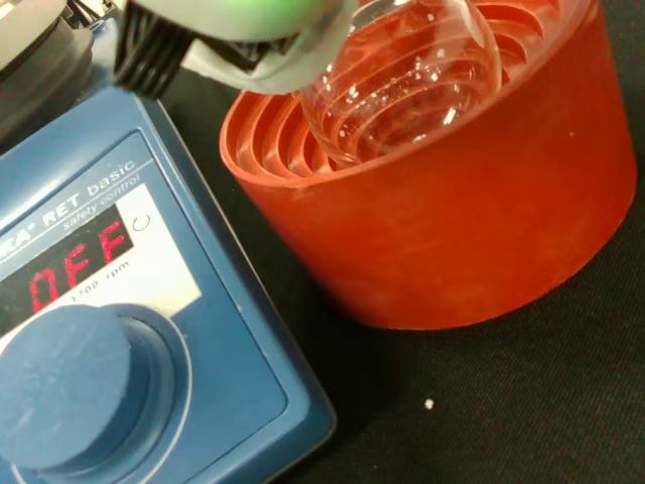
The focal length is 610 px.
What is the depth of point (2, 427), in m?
0.112
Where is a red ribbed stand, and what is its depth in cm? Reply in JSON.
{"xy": [450, 231], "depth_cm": 12.3}
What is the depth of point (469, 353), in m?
0.135
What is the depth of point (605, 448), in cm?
10.8
